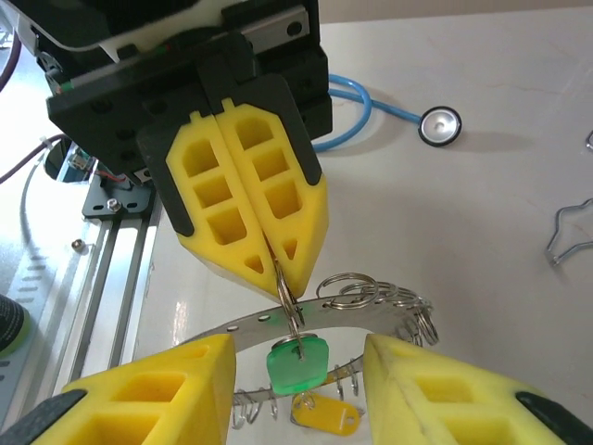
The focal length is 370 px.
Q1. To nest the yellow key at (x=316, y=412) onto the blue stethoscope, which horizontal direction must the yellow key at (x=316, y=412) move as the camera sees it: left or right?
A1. right

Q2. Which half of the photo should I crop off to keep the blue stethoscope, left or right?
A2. left

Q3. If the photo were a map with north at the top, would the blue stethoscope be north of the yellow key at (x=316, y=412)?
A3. yes

